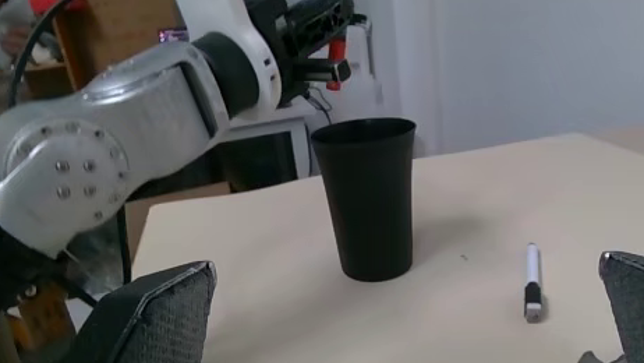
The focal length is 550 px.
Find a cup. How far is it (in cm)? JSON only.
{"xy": [365, 197], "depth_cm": 38.7}
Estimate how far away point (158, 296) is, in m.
0.077
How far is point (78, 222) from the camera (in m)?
0.254
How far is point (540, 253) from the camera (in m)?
0.424
